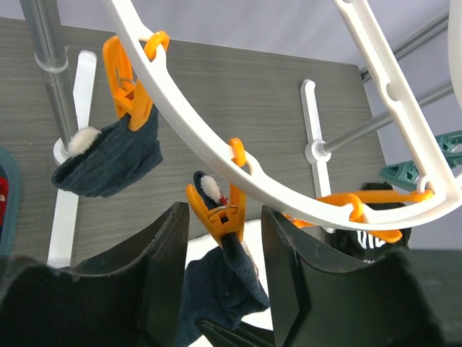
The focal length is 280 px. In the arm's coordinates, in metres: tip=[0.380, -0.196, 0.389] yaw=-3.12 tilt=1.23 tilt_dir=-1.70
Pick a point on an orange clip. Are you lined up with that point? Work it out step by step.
Orange clip: at (233, 211)
Spot straight below the gripper: (225, 209)
Offset right in the image ≈ 0.002 m
Offset up in the image ≈ -0.002 m
Image right, in the arm's axes = (cos(yaw), sin(yaw)) = (cos(-3.12), sin(-3.12)) = (-1.000, -0.022)
Image up, in the arm's axes = (-sin(yaw), cos(yaw)) = (0.022, -1.000)
Move = offset right · image right + offset up · image up = 0.002 · (-1.000, -0.022) + (-0.002) · (0.022, -1.000) = (-0.002, 0.002) m
Goal = tip + move = (0.380, -0.196) + (-0.002, 0.002) = (0.378, -0.194) m
Length of the move = √((-0.002)² + 0.002²) = 0.003 m
Lined up (within 0.02 m)? 0.003 < 0.02, so yes
